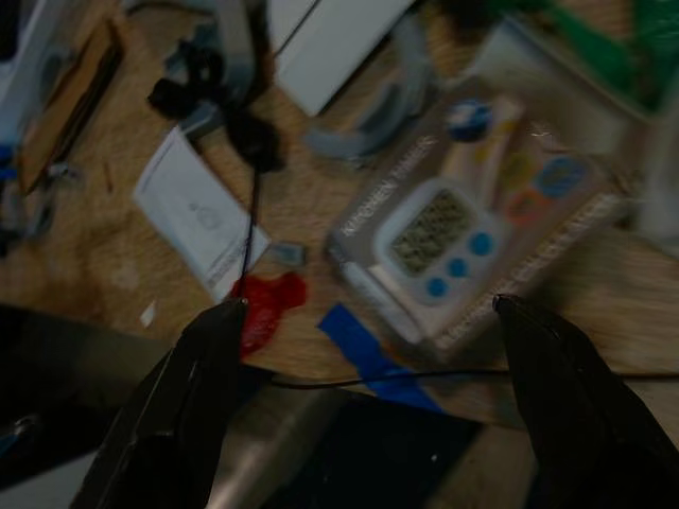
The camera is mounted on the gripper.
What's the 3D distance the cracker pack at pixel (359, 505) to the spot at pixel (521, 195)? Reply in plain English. I can't tell, because I don't see any cracker pack.
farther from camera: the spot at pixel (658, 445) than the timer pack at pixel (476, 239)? Nope.
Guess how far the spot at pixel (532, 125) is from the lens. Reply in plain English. Roughly 12.2 cm.
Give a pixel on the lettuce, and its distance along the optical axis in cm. I can't spot any lettuce.
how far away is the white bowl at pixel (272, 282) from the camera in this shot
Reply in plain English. I can't find the white bowl in this picture.
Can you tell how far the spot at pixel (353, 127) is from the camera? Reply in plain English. 16.7 cm, roughly.
